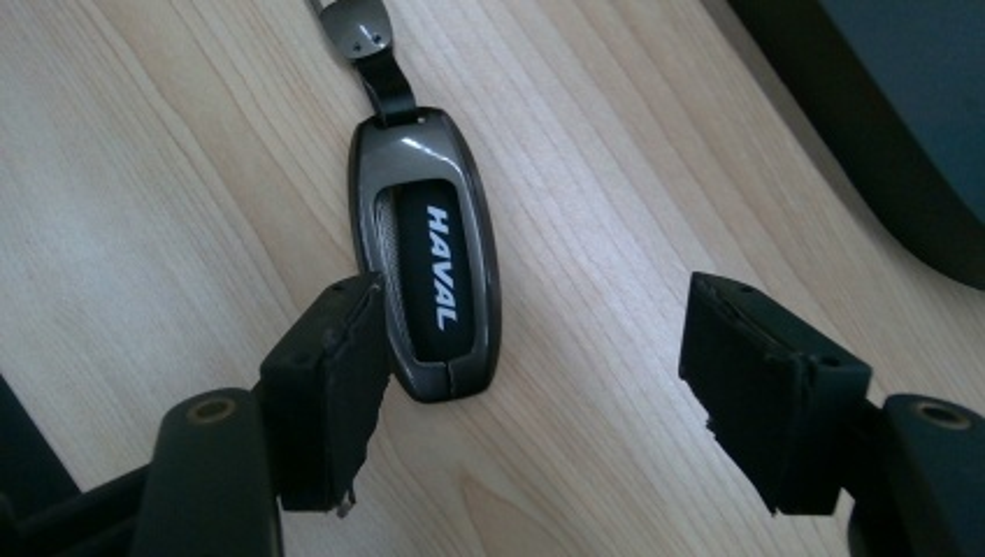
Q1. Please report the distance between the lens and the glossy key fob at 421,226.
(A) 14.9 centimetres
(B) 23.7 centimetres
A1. A

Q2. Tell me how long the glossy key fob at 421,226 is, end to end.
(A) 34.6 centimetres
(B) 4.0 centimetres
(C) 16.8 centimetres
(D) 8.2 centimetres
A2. D

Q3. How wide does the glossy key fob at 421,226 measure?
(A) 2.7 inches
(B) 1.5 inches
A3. B

